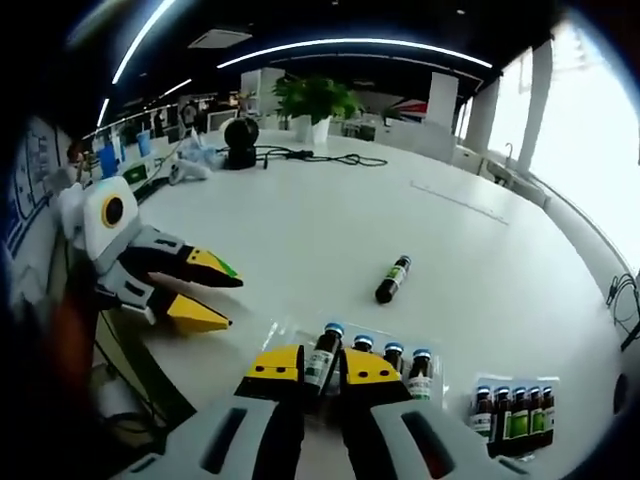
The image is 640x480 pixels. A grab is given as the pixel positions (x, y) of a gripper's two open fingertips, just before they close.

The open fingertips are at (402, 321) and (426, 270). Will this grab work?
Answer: No

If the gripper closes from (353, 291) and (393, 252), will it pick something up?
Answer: No

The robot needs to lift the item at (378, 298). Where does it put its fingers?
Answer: [[379, 272], [410, 288]]

